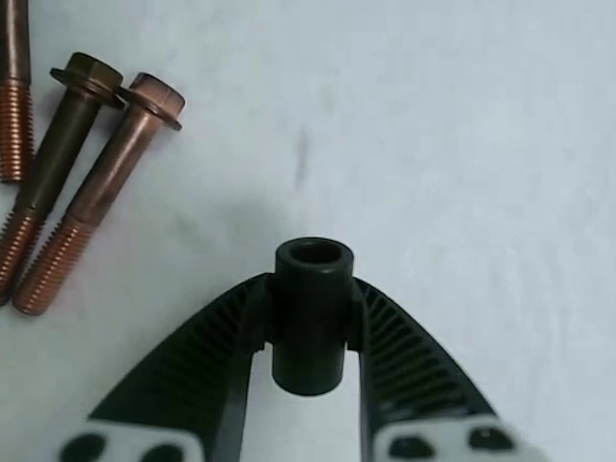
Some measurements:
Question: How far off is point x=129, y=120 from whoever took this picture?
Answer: Approx. 14cm.

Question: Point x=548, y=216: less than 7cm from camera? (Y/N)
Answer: N.

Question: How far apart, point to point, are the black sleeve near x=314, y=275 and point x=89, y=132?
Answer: Approx. 9cm.

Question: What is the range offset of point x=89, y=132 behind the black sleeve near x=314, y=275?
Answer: Approx. 3cm.

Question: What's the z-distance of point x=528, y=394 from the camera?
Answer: Approx. 15cm.

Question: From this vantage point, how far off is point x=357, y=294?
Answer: Approx. 12cm.

